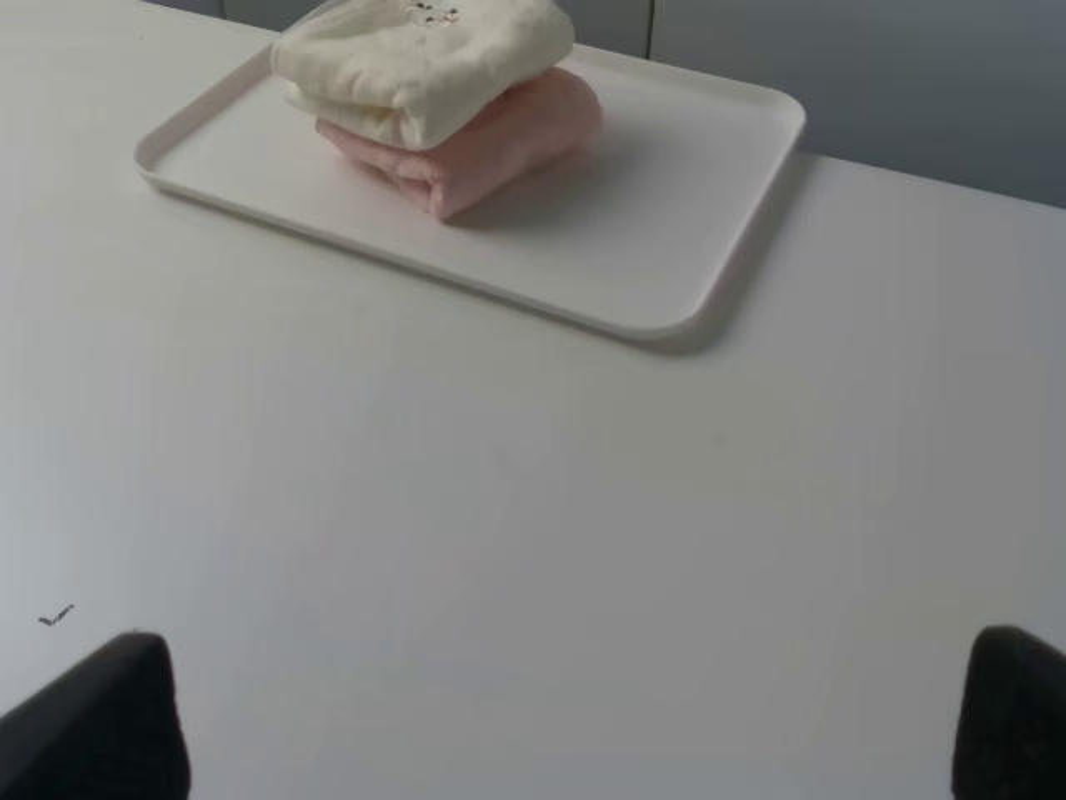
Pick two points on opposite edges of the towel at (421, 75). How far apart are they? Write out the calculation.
Real span: about 15.6 cm
Opposite edges: (278, 75), (540, 75)
Span in the image = 540 - 278 = 262 px
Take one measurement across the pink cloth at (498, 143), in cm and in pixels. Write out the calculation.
Real span: about 14.7 cm
Opposite edges: (378, 169), (600, 121)
Span in the image = sqrt((600 - 378)^2 + (169 - 121)^2) = 227 px
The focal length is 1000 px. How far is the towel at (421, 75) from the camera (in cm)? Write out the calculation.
Distance = focal length * real span / span in the image = 1000 * 15.6 / 262 = 59.5 cm
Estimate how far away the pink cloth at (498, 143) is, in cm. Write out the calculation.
Distance = focal length * real span / span in the image = 1000 * 14.7 / 227 = 64.8 cm
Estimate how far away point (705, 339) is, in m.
0.530
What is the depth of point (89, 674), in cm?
10.6
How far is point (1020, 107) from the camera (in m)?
0.706
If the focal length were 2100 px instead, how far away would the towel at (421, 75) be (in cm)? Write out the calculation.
Distance = focal length * real span / span in the image = 2100 * 15.6 / 262 = 125.0 cm
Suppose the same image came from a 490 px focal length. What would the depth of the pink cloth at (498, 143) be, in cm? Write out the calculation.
Distance = focal length * real span / span in the image = 490 * 14.7 / 227 = 31.7 cm
